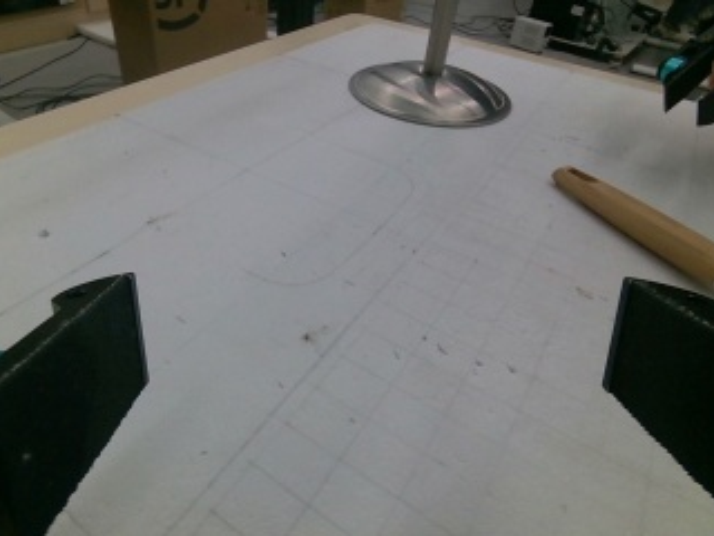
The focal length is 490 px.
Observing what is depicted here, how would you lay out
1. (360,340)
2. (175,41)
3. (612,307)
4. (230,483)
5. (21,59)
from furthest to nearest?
(21,59), (175,41), (612,307), (360,340), (230,483)

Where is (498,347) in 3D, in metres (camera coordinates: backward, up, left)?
(-0.220, -0.035, -0.063)

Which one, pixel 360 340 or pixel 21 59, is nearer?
pixel 360 340

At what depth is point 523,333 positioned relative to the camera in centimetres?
22.9

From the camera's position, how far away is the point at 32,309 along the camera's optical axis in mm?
203

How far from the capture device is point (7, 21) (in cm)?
199.3

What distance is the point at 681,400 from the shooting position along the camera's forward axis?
0.255 feet

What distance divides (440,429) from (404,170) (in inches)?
7.78

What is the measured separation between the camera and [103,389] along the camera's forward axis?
75 mm

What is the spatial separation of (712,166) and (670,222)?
0.517ft

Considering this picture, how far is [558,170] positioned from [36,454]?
343 millimetres

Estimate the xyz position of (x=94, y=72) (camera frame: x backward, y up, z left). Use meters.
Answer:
(-1.957, 0.822, 1.104)

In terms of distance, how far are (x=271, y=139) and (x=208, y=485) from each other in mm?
253

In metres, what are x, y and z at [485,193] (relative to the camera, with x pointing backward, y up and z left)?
(-0.324, 0.049, -0.083)

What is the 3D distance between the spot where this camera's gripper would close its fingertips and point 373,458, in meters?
0.083

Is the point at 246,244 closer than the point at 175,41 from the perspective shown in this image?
Yes

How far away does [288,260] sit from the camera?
0.248 m

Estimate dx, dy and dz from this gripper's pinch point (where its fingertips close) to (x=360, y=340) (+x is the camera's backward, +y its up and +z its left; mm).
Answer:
(-99, -24, 1)

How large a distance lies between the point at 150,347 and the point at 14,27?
8.404 ft

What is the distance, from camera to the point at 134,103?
37.2cm

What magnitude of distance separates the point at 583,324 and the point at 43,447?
0.762 ft

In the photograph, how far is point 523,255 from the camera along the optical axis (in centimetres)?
27.6

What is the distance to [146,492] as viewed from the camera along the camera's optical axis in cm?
15.2

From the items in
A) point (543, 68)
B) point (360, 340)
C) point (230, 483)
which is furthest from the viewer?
point (543, 68)

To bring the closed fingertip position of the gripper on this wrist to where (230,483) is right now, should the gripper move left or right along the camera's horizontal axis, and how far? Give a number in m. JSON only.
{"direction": "left", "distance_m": 0.044}

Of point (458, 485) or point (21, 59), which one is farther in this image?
point (21, 59)

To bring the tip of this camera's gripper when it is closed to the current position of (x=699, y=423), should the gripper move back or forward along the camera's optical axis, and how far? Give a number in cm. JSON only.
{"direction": "back", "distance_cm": 3.9}
